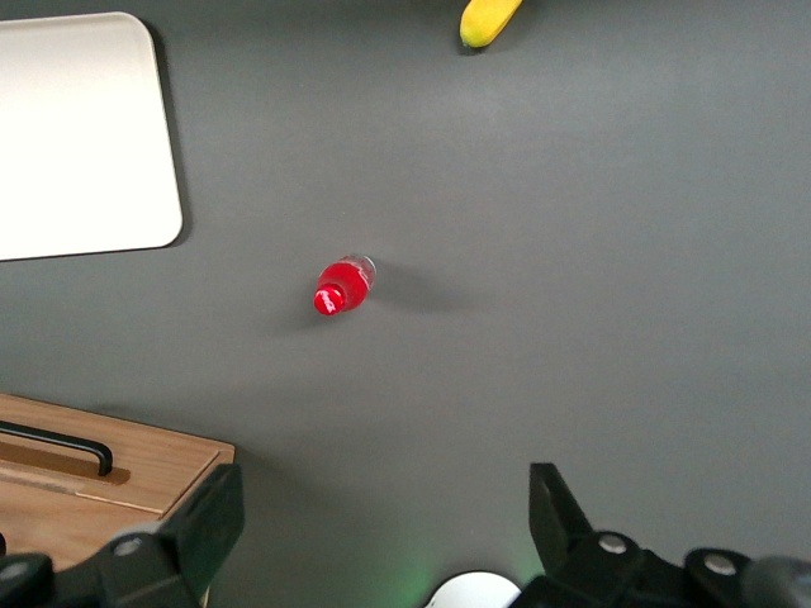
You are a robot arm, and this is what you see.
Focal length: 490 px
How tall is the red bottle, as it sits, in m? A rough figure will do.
About 0.14m
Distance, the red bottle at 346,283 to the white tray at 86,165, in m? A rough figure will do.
About 0.37m
